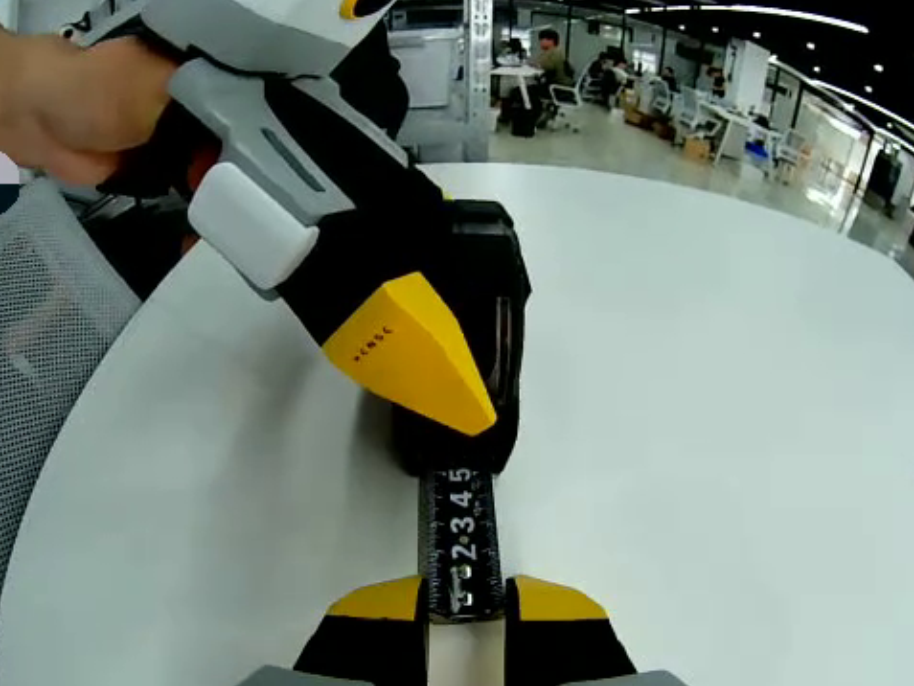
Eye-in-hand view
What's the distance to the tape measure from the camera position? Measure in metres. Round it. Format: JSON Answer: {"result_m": 0.12}
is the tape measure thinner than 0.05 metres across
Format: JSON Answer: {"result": true}
